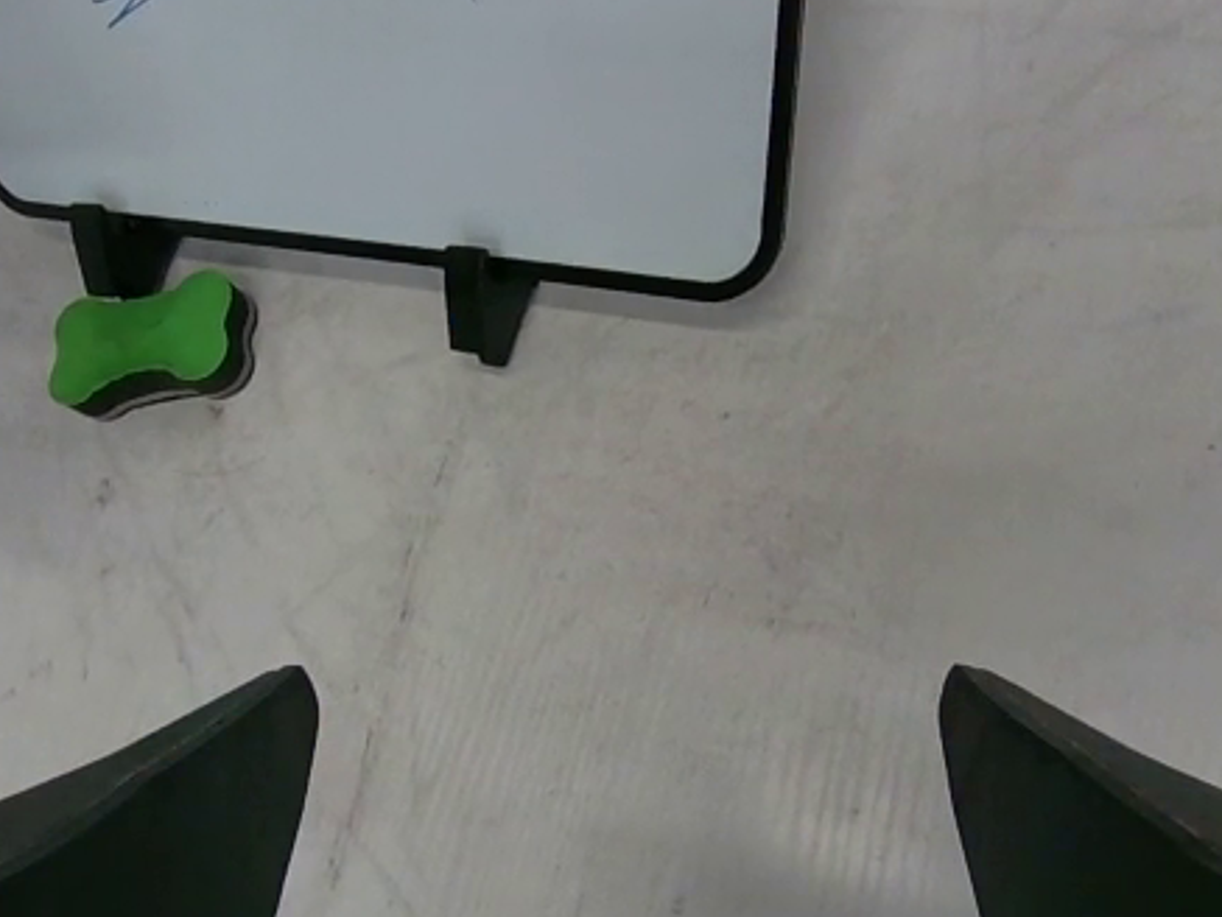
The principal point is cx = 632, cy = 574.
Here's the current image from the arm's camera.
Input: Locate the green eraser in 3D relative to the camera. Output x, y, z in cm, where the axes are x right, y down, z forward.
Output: -15.5, -7.5, 36.1
